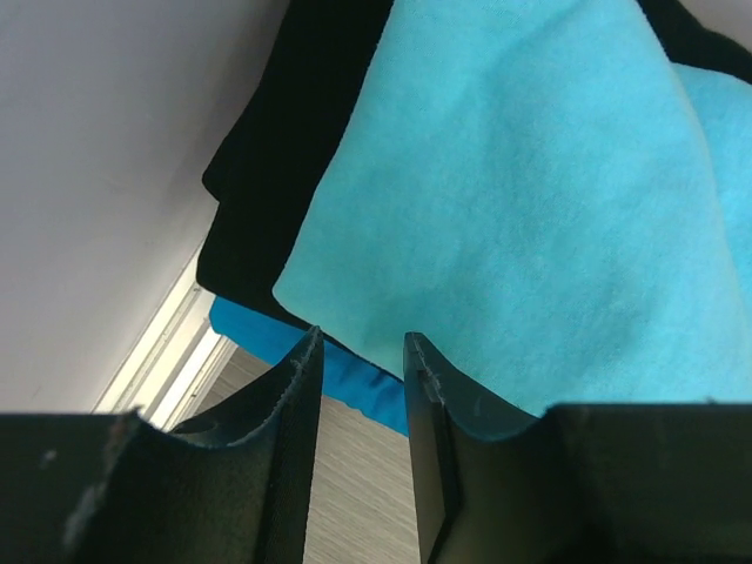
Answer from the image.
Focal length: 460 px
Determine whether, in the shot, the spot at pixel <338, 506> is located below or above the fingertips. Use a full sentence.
The spot at pixel <338, 506> appears below the fingertips in the shot.
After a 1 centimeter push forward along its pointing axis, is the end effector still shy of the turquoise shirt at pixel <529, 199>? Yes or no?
Yes.
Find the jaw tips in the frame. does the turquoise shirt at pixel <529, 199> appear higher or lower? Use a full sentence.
In the frame, the turquoise shirt at pixel <529, 199> appears higher than the jaw tips.
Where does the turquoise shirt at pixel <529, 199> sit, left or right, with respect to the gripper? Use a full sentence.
Relative to my fingers, the turquoise shirt at pixel <529, 199> is on my right.
